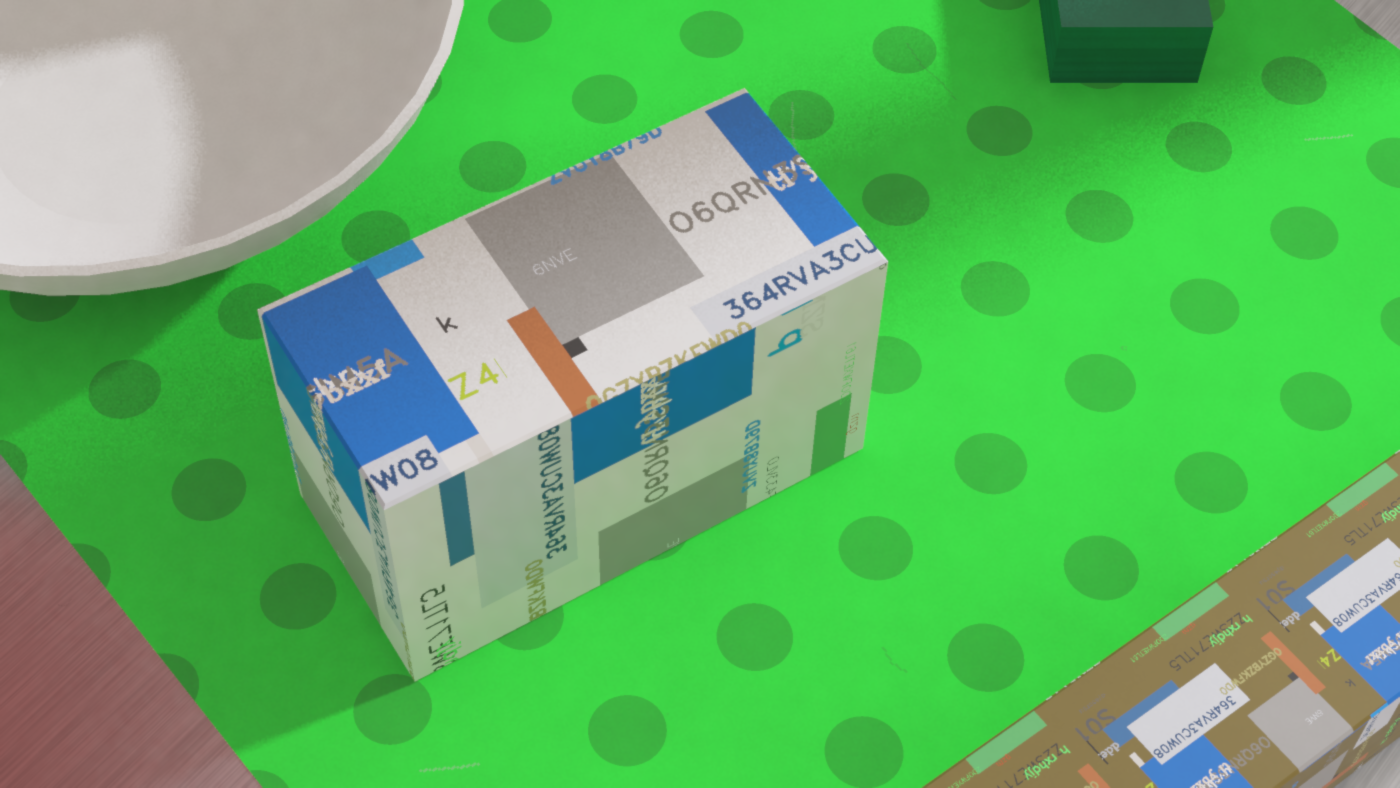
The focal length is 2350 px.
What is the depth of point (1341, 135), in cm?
65.0
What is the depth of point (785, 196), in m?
0.534
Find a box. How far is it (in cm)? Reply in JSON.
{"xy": [577, 376], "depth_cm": 50.5}
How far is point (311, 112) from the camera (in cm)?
64.1
